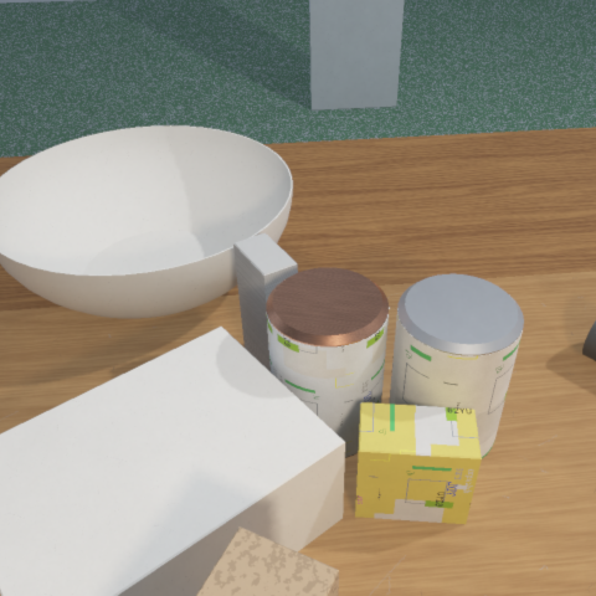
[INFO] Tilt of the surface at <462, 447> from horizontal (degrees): 0 deg
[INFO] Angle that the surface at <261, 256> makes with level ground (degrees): 0 deg
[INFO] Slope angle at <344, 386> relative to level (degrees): 90 deg
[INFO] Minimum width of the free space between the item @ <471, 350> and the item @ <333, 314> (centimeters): 0.5 cm
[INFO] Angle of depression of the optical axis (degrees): 38 deg
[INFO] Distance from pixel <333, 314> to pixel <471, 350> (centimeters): 8.1 cm
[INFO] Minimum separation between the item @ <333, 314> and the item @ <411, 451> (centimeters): 0.8 cm
